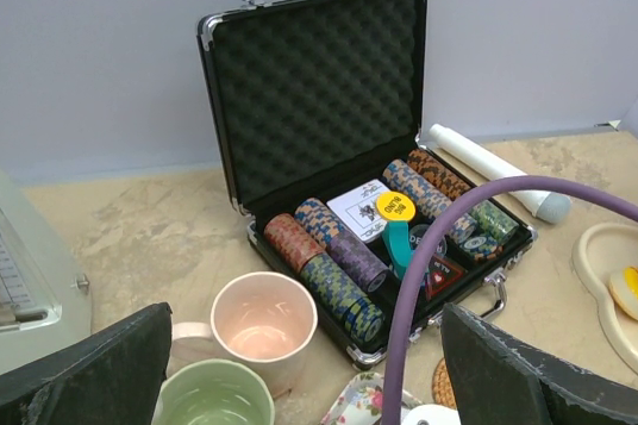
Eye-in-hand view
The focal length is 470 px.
- to line up with the woven coaster at (439, 383), should the gripper go left or right?
= right
- is the white metronome at (17, 305) farther than 7 inches from the gripper fingertips, measured straight-line?
= yes
- With the woven coaster at (439, 383) as the goal, is the required motion of the green cup at (212, 424) to the left or to the right in the image?
= right
- Should the white metronome at (17, 305) go down or up in the frame in order to reach the green cup at (212, 424)?
= down
- In the image, is the white metronome at (17, 305) down or up with respect to the woven coaster at (439, 383)?
= up
